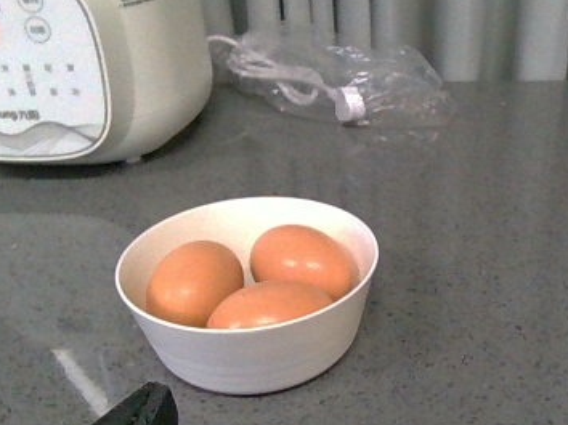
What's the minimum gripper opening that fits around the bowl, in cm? about 10.4 centimetres
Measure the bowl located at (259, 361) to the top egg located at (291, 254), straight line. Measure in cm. about 6.5 centimetres
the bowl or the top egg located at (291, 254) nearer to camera the bowl
